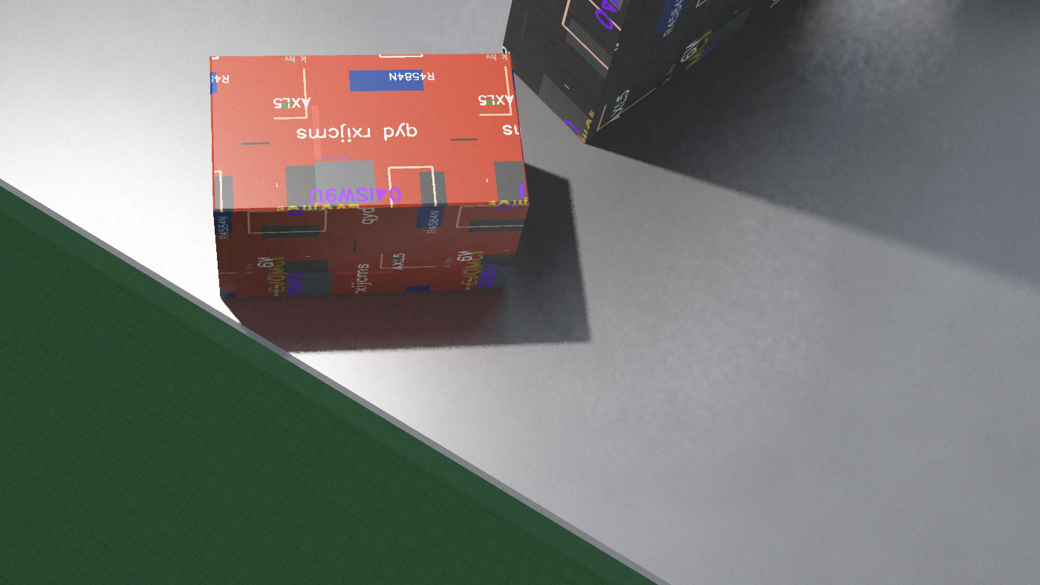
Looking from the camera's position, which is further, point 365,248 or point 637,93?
point 637,93

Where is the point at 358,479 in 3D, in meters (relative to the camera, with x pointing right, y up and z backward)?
(-0.159, -0.184, -1.545)

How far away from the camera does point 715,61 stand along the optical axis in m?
0.71

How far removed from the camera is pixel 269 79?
0.59 meters

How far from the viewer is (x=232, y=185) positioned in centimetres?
56.7

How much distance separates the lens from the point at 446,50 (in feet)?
2.27

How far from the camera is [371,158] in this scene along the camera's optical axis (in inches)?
22.82

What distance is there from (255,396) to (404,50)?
929mm

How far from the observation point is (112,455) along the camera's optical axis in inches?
59.94

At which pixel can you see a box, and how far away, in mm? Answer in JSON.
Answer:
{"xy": [365, 173], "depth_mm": 577}

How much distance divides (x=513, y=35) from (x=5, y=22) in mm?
216

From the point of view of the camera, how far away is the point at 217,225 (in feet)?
1.87

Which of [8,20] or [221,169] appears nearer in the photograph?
[221,169]

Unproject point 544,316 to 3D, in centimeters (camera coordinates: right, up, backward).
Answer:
(1.0, -1.0, -64.1)

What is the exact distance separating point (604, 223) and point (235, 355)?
981 mm

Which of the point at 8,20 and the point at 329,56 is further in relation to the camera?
the point at 8,20

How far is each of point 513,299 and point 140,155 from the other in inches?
6.52

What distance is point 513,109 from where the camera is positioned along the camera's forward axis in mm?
598
